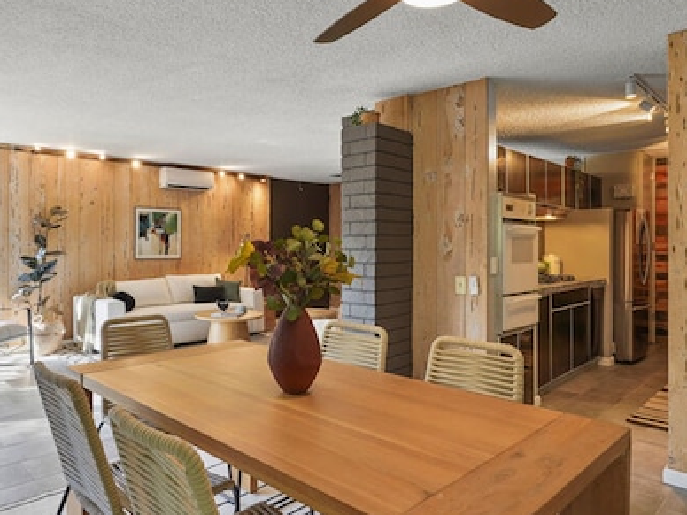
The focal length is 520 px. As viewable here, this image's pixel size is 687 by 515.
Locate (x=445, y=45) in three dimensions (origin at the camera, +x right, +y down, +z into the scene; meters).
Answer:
(0.56, -1.19, 2.94)

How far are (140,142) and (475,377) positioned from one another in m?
4.83

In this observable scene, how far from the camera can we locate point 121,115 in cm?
440

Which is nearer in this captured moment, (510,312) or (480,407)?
(480,407)

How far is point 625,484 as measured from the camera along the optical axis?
5.19ft

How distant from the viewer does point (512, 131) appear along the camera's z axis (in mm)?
5132

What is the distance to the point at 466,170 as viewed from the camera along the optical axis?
12.0 feet

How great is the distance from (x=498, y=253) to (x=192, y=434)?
8.93 ft

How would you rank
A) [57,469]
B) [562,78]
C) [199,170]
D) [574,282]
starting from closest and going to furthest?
[57,469], [562,78], [574,282], [199,170]

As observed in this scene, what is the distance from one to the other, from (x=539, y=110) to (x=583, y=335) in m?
2.31

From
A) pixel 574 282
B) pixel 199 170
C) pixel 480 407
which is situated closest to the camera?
pixel 480 407

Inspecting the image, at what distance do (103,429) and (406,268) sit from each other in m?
2.36

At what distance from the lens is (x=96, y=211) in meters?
6.49

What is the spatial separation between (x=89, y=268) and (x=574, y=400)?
18.3 feet

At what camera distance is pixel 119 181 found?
264 inches

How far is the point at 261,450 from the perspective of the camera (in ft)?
4.38

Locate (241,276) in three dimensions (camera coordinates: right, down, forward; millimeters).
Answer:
(-1635, 296, 8133)

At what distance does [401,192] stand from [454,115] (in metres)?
0.64

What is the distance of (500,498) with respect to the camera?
1155 millimetres

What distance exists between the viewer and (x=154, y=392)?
1.82m

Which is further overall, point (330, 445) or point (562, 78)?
point (562, 78)

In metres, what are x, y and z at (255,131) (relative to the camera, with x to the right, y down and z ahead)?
(-0.90, -1.27, 5.16)

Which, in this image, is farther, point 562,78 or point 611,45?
point 562,78
